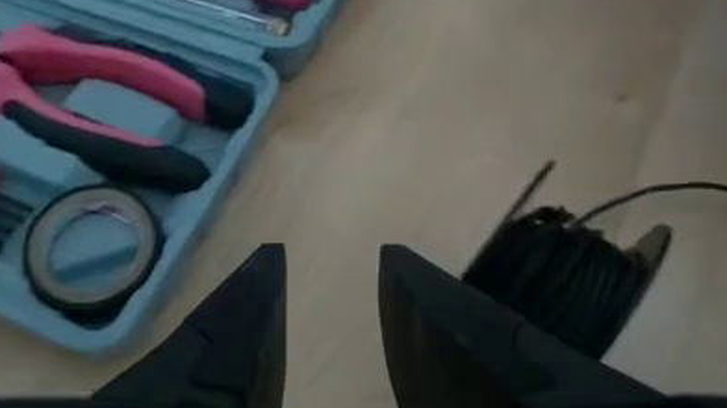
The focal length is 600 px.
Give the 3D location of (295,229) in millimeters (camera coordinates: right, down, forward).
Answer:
(-25, 9, 217)

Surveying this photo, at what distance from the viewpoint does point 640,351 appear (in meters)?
0.208

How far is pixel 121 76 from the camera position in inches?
8.76

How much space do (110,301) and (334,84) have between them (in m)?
0.132

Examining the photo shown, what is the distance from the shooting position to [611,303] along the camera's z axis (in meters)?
0.184

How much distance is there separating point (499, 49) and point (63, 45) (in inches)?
7.41

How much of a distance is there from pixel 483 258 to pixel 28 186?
15.4 cm

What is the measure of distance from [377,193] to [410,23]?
0.098 m

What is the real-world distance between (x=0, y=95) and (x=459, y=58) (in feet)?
0.626

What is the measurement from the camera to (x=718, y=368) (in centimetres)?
20.9

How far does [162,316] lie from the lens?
192mm

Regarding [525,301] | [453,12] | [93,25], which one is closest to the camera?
[525,301]

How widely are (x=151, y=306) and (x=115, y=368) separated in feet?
0.085

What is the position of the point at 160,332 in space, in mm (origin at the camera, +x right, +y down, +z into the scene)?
(-66, 42, 190)

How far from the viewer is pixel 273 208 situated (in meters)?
0.220

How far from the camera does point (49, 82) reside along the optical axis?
8.82 inches

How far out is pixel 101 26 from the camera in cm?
23.1

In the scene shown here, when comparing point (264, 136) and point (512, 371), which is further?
point (264, 136)

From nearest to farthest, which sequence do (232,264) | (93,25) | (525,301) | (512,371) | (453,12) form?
1. (512,371)
2. (525,301)
3. (232,264)
4. (93,25)
5. (453,12)

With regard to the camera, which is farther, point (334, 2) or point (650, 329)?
point (334, 2)

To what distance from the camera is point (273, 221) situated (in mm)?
217

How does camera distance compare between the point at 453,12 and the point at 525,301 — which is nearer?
the point at 525,301

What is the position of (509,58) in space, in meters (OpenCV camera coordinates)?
(0.064, -0.065, 0.276)
